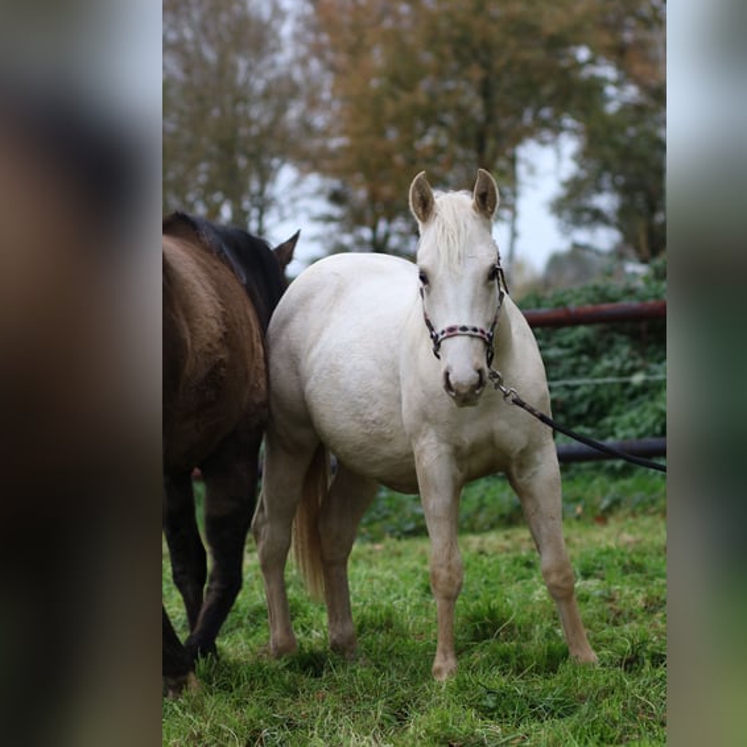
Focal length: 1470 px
* **the palomino horse located at [404, 412] to the dark brown horse located at [210, 415] straight line:** 0.6 meters
* **depth reading for the palomino horse located at [404, 412]:** 4.1 meters
* **the dark brown horse located at [210, 415] depth estimate:** 4.2 meters
